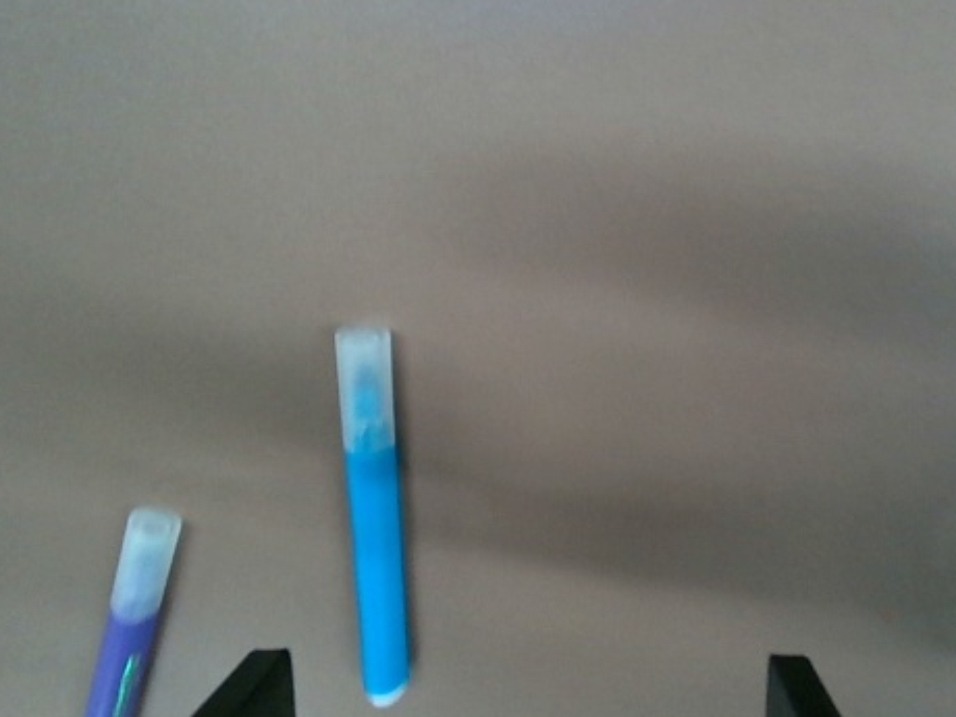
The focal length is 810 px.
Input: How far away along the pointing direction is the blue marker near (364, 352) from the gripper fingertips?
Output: 7.4 centimeters.
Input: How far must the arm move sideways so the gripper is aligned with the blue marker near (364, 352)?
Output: Left by 5.4 centimeters.
